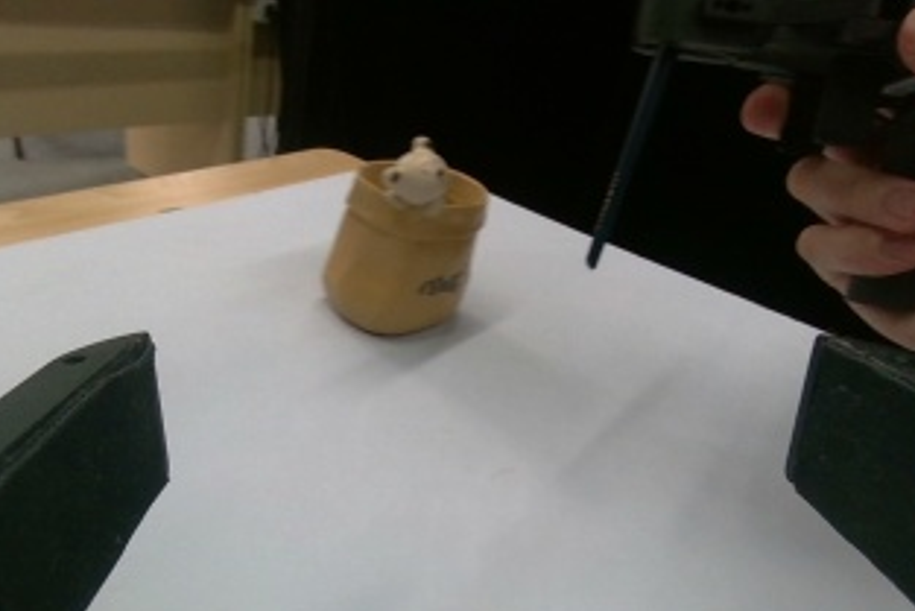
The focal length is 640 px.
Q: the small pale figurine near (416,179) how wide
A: 2.8 cm.
